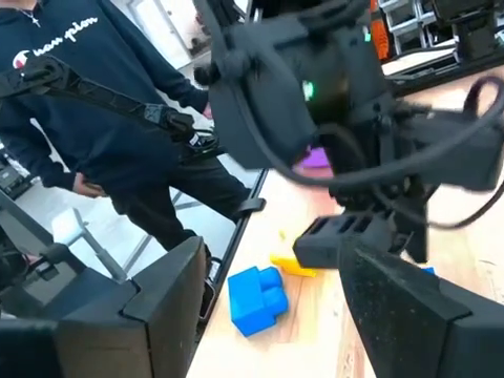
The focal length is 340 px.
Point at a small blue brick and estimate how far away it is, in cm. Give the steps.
Pixel: (258, 298)
Opposite edges: (249, 269), (264, 329)
Span in pixels = √((264 − 249)² + (329 − 269)²) = 62 px
Real span ≈ 6.7 cm
Depth = focal length × real span / span in pixels = 340 × 6.7 / 62 = 36.7 cm
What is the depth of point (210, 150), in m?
0.82
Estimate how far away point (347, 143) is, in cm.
22.4
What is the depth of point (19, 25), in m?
0.78
